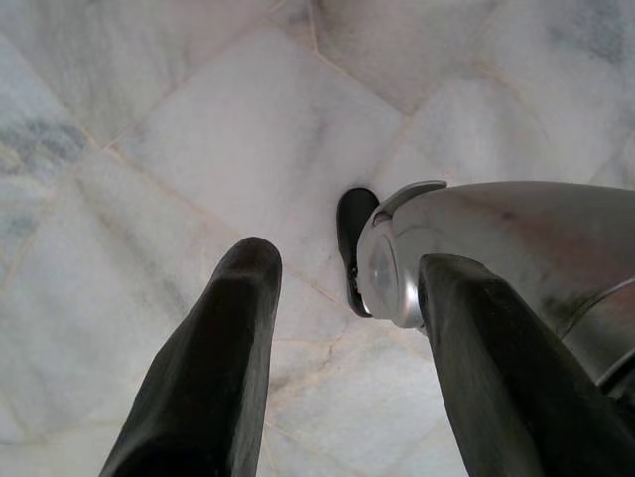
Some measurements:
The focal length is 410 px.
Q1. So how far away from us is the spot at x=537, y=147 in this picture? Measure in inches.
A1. ~24.1 in

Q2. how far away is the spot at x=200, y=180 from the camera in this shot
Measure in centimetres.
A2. ~61.9 cm

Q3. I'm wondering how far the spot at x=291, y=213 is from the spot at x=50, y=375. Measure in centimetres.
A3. ~48.8 cm

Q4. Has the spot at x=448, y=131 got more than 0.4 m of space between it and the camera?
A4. Yes

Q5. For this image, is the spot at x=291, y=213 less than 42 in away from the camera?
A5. Yes

